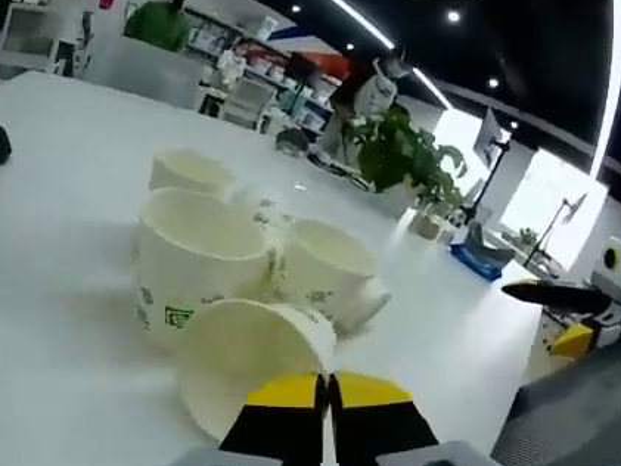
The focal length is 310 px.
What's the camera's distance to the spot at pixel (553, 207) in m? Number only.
4.102

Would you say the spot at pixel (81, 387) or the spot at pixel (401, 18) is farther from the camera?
spot at pixel (401, 18)

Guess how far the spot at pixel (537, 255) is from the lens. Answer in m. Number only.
2.905

